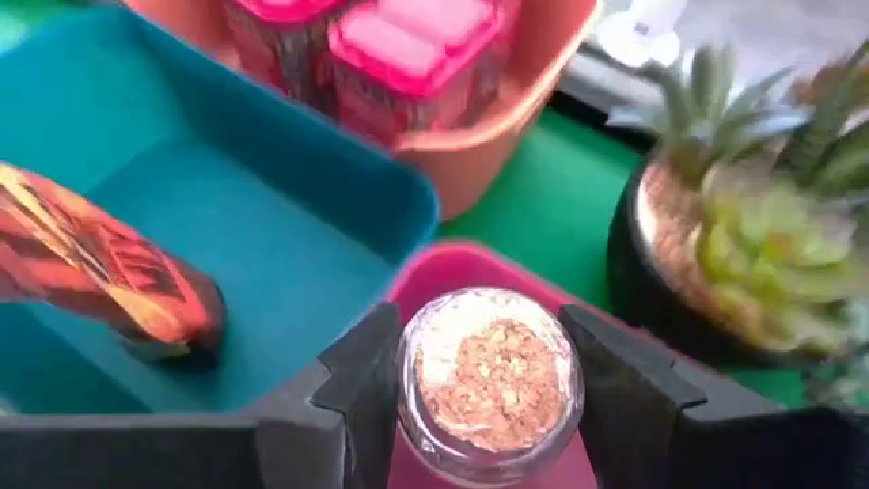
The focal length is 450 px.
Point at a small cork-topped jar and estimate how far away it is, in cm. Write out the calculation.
Pixel: (490, 374)
Endpoints: (399, 387), (583, 387)
Apparent span = 583 − 399 = 184 px
True span ≈ 3.4 cm
Distance = focal length × true span ÷ apparent span = 450 × 3.4 ÷ 184 = 8.3 cm
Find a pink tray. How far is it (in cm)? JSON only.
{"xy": [456, 265], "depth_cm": 14.4}
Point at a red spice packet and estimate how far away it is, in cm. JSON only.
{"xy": [79, 264], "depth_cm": 11.3}
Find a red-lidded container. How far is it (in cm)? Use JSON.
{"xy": [405, 76], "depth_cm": 15.7}
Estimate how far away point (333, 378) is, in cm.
6.8
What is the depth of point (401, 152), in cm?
15.3
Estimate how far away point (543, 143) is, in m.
0.260
